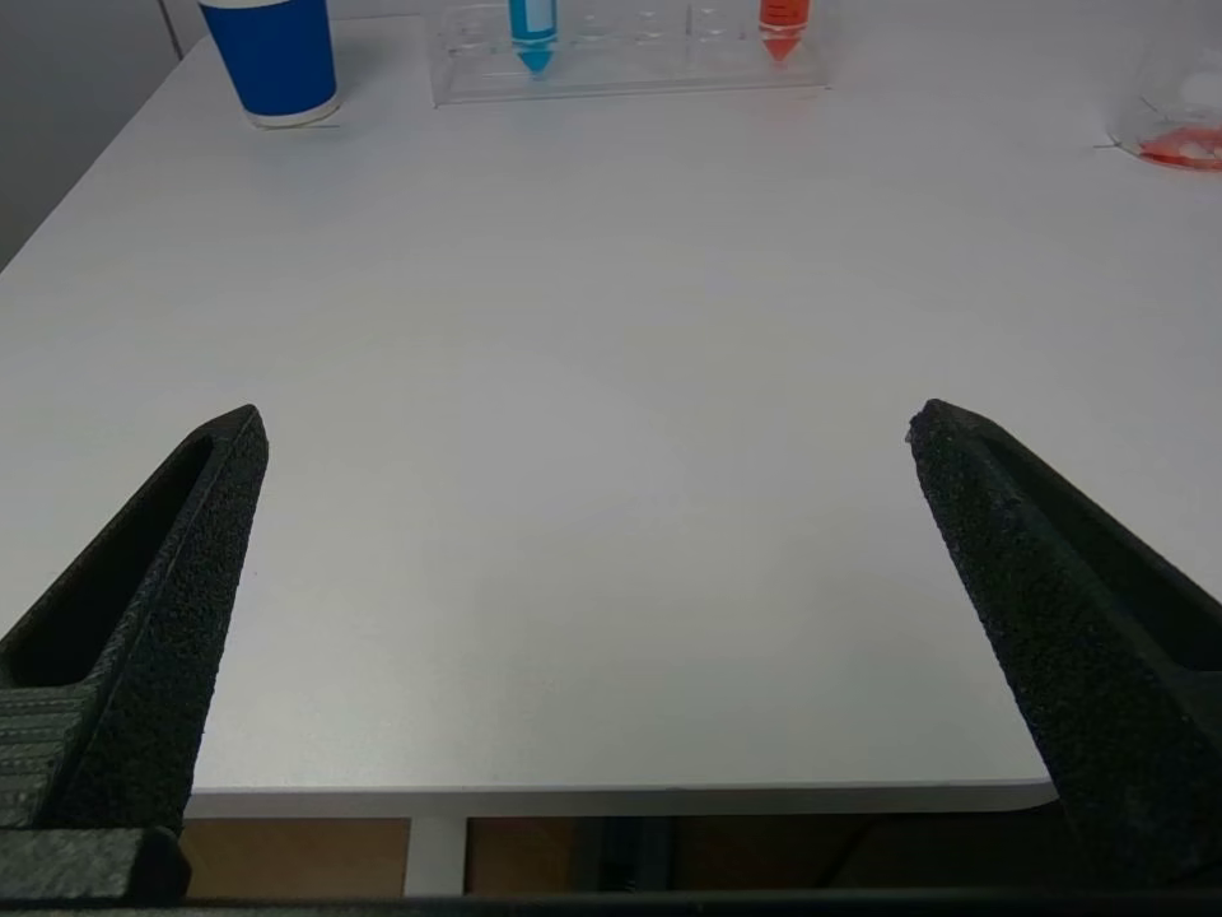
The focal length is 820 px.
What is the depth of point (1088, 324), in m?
0.33
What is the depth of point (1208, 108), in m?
0.42
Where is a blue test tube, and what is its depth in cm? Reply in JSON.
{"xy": [533, 42], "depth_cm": 50.7}
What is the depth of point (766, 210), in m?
0.41
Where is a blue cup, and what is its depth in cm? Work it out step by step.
Location: (279, 52)
Endpoints: (226, 65), (332, 54)
Span in the image = √((332 - 226)² + (65 - 54)²) = 107 px
Real span ≈ 6.2 cm
Distance from the camera = focal length · real span / span in the image = 820 · 6.2 / 107 = 47.5 cm
